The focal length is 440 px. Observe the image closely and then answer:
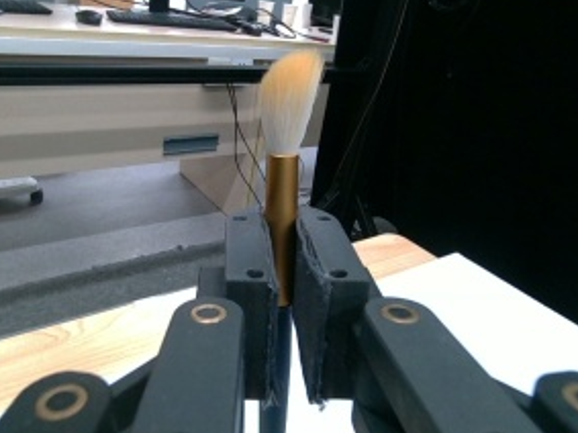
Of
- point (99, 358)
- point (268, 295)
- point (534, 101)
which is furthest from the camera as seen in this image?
point (534, 101)

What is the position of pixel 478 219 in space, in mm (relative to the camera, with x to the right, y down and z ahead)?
(556, 10, 1392)

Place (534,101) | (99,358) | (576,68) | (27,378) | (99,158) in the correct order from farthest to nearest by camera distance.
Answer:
(99,158), (534,101), (576,68), (99,358), (27,378)

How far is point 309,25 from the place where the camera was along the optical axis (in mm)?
2080

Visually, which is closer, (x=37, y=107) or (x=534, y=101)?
(x=37, y=107)

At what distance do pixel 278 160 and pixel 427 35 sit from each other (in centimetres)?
141.6

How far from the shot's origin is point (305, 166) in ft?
6.512

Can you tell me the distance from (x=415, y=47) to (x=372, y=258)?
3.221 feet

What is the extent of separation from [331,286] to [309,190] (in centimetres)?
187.1

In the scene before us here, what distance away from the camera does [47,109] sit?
1.134 meters

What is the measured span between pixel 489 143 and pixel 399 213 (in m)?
0.413

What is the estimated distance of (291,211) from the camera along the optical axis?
0.365ft

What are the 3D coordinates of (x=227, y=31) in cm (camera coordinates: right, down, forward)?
(-20.6, -61.3, 145.9)

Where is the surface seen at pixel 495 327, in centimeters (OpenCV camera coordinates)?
(21.9, 12.0, 50.4)

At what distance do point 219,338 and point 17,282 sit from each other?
140.5 centimetres

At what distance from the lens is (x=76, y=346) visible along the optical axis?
38.3cm

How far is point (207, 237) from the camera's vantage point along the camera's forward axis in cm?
161.9

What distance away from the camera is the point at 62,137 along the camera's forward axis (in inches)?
46.93

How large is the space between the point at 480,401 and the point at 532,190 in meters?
1.341

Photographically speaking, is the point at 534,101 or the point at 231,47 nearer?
the point at 534,101

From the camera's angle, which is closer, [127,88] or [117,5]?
[127,88]

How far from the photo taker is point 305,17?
2.118m

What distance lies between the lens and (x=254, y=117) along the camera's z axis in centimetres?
156.7
